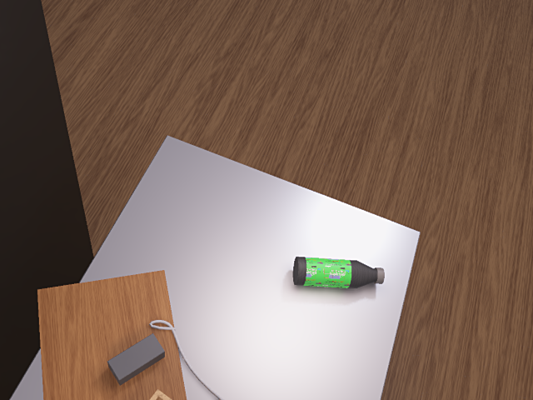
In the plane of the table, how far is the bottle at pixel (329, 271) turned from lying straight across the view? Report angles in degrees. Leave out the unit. 0
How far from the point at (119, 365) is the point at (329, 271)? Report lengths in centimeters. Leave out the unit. 39
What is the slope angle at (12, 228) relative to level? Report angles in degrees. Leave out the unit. 90
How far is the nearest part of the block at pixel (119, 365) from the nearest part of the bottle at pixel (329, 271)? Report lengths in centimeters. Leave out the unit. 26
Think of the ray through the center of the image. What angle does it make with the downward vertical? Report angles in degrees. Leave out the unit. 33
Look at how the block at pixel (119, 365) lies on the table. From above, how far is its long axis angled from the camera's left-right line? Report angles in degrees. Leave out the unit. 37
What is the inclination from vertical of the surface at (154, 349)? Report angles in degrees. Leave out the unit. 90
